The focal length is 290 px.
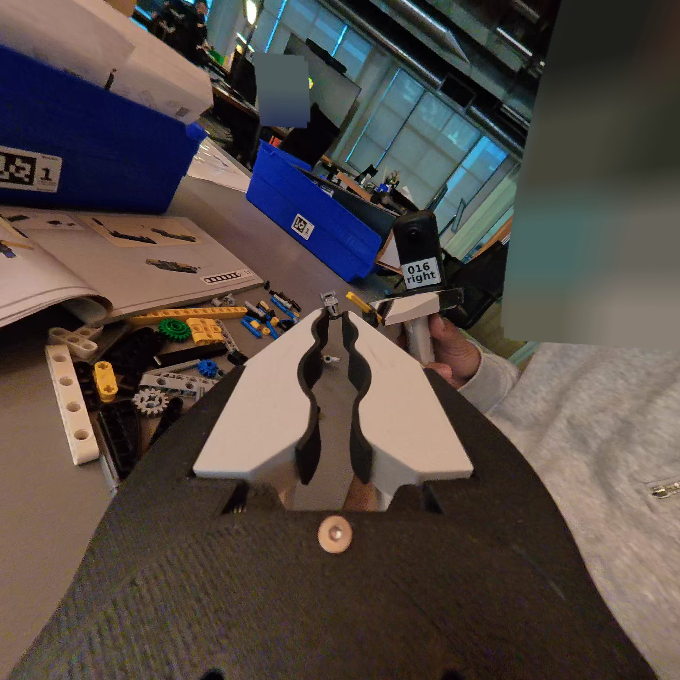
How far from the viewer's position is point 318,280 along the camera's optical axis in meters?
0.470

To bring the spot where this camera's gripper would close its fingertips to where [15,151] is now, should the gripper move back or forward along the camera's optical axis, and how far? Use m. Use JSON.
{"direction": "forward", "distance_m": 0.040}

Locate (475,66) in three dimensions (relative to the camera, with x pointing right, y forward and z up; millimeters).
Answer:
(1813, 3818, 3656)

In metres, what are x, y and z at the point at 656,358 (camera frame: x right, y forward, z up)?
(0.239, 0.216, -0.014)

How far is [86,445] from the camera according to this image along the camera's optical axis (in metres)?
0.131

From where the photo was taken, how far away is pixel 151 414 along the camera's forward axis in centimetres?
16.1

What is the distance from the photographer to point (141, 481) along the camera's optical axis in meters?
0.062

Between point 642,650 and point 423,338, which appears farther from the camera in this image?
point 423,338

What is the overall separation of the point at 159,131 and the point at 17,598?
32.0 cm

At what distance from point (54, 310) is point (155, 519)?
0.191 m

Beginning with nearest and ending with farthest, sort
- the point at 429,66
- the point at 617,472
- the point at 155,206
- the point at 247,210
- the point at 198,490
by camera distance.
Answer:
the point at 198,490
the point at 617,472
the point at 155,206
the point at 247,210
the point at 429,66

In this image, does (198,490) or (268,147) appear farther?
(268,147)

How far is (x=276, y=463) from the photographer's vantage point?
66 mm

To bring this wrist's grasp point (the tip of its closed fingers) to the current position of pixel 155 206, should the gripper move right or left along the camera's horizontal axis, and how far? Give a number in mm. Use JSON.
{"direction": "left", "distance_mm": 203}

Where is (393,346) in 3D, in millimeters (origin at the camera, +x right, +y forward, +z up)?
(20, 106, -2)

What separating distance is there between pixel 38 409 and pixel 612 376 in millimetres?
382

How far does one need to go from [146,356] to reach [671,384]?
1.157 feet

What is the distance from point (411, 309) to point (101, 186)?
11.46 inches

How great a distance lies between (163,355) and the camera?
0.618 ft

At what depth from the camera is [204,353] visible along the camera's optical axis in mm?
210

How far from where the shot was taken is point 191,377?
0.193m

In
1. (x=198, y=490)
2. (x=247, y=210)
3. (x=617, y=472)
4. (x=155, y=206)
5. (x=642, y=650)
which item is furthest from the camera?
(x=247, y=210)

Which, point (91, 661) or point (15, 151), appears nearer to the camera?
point (91, 661)

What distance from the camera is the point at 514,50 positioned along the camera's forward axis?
325.7cm

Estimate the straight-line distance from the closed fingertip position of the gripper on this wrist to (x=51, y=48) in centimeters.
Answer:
23.7

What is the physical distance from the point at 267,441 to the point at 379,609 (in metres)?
0.040

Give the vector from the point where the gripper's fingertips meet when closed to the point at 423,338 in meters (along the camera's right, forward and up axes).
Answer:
(0.068, 0.080, -0.013)
